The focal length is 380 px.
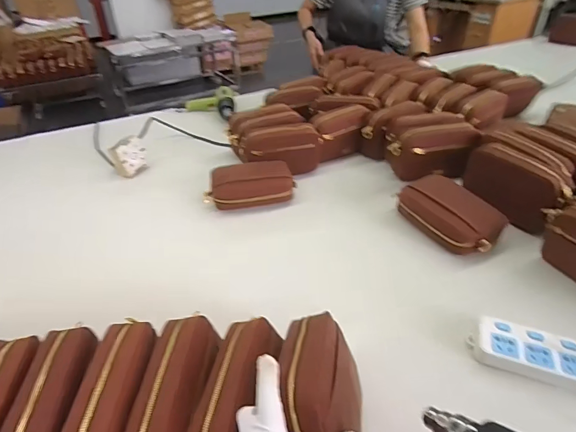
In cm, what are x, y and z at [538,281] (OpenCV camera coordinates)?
(43.7, 11.4, 70.3)

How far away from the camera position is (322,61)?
1458 mm

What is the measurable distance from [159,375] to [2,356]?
0.664 feet

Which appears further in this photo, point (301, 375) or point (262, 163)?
point (262, 163)

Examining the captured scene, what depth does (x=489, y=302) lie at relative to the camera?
0.713m

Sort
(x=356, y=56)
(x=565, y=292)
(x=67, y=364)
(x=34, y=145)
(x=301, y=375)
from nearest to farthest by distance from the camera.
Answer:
1. (x=301, y=375)
2. (x=67, y=364)
3. (x=565, y=292)
4. (x=34, y=145)
5. (x=356, y=56)

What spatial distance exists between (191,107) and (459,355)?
1.123m

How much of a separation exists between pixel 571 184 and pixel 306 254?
0.486 metres

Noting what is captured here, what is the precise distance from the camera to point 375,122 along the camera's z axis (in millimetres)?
973

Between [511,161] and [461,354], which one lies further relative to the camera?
[511,161]

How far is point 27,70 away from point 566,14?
9.290 feet

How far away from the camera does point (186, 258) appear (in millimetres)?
753

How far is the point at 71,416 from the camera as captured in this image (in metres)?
0.375

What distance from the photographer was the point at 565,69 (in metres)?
1.300

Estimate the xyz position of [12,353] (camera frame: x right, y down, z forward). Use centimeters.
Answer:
(-34.1, 17.0, 43.5)

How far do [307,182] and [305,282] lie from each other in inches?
11.70

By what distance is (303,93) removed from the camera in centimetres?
107.6

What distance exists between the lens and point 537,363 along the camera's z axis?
1.764ft

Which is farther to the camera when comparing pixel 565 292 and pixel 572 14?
pixel 572 14

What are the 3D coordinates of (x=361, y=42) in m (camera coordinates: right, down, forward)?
(0.278, -0.670, 1.483)

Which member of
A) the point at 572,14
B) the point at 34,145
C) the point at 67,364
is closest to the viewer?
the point at 67,364

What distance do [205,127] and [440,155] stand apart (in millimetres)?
678

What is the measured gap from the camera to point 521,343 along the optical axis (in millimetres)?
560
